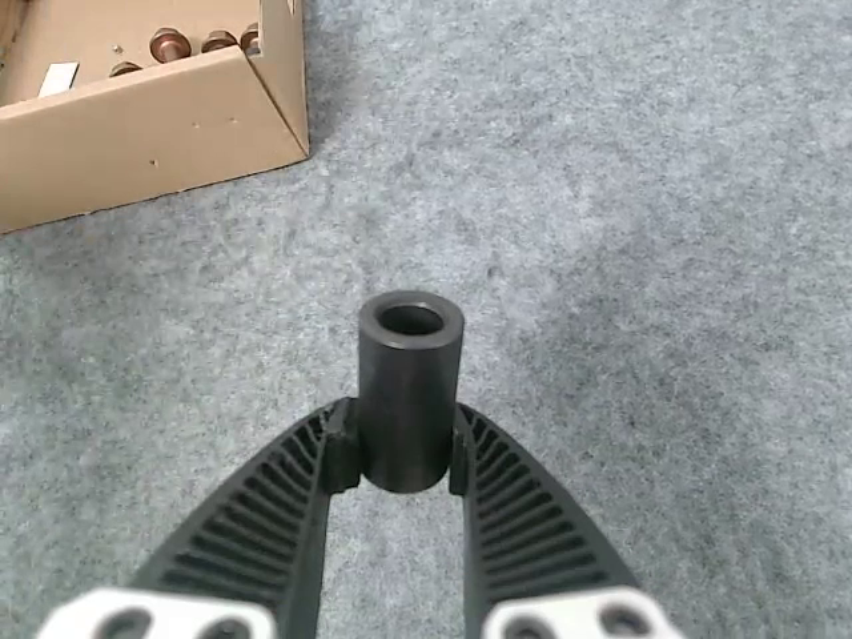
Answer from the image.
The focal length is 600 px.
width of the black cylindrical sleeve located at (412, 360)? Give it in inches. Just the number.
0.8
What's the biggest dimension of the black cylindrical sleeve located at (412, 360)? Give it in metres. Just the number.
0.043
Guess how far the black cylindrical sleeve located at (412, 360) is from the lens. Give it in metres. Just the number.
0.108
